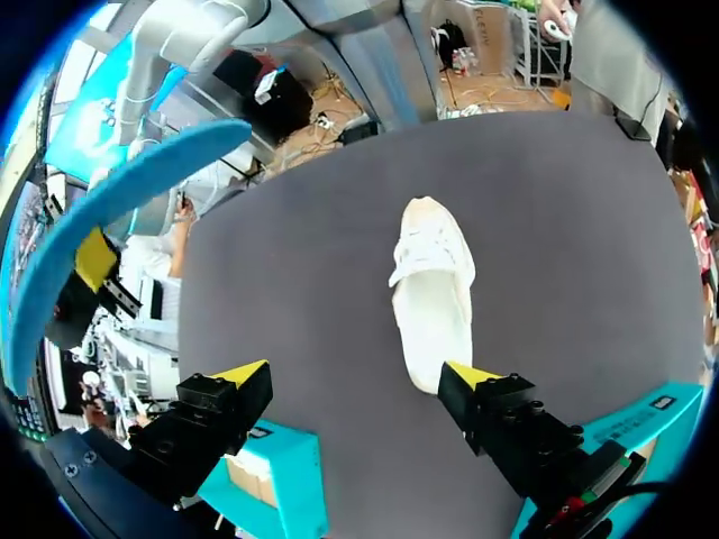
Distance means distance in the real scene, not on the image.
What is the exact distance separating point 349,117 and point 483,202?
5.745 feet

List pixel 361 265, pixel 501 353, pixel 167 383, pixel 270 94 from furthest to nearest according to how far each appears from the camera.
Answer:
pixel 167 383
pixel 270 94
pixel 361 265
pixel 501 353

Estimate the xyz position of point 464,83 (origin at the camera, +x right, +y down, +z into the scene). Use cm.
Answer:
(85.9, -153.2, 129.1)

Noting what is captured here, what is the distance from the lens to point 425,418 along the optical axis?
1.049 feet

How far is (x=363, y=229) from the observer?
44.6 centimetres

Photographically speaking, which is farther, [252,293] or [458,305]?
[252,293]

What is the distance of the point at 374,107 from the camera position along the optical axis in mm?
724

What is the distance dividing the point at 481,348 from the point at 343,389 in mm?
244

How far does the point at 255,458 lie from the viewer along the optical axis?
27.6 cm

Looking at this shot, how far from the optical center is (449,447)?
0.942ft

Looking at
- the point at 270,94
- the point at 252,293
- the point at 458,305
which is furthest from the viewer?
the point at 270,94

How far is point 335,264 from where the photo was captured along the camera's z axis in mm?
455

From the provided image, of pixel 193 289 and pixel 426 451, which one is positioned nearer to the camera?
pixel 426 451

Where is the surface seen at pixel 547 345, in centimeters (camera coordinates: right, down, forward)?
(29.0, 10.7, 26.4)

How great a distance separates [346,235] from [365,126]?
3.295 ft

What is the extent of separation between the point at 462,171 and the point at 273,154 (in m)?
1.920

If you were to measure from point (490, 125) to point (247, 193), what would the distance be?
68.8cm

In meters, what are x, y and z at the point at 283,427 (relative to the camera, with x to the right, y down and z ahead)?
(-0.155, 0.322, 0.411)

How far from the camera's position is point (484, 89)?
1209 mm

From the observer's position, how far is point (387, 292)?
39.8cm

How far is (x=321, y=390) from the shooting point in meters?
0.406

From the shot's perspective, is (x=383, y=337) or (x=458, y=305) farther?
(x=383, y=337)

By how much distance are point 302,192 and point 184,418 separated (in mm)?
556
